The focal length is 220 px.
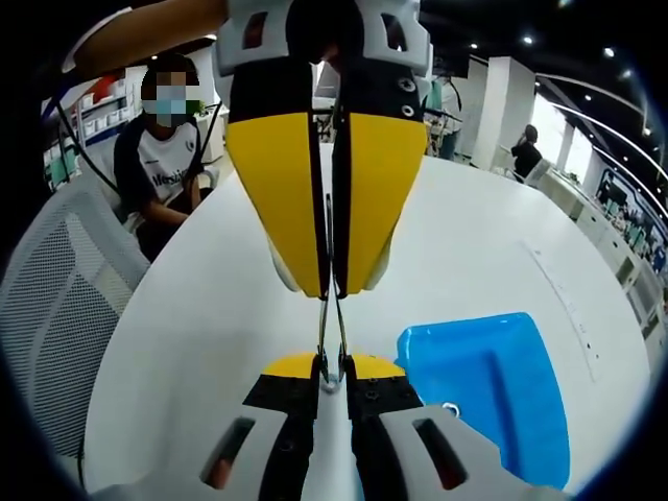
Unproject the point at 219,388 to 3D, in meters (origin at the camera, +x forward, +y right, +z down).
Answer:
(0.123, -0.085, 0.097)

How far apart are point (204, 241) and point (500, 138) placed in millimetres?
4320

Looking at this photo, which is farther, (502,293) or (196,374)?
(502,293)

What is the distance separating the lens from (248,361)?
0.144 m

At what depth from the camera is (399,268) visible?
231 mm

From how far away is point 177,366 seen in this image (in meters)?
0.127

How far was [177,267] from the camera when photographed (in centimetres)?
20.8

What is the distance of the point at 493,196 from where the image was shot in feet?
1.465

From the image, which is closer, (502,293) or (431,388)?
(431,388)

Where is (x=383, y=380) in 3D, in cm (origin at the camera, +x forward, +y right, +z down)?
(7.8, 1.9, 5.1)

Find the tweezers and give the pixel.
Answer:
(323, 331)

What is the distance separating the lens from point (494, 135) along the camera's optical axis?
8.883ft

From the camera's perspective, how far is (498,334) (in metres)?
0.133

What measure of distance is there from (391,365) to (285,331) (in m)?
0.103

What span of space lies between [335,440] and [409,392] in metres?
0.083

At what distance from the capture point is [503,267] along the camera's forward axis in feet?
0.797

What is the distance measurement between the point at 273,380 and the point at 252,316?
0.110 meters

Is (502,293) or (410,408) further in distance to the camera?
(502,293)
